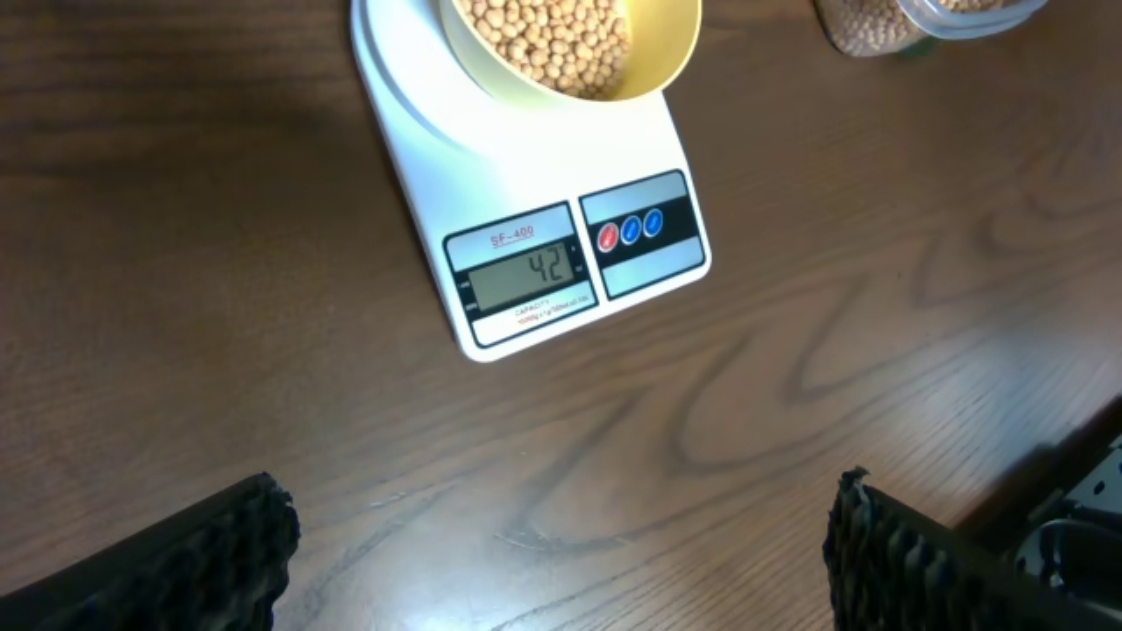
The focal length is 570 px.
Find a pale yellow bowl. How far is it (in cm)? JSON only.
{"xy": [656, 70], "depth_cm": 25.7}
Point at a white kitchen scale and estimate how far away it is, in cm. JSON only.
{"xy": [551, 195], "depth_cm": 28.2}
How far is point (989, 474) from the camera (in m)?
0.420
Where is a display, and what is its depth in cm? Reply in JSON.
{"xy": [535, 270], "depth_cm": 27.9}
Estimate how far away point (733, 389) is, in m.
0.339
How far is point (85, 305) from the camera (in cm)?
22.3
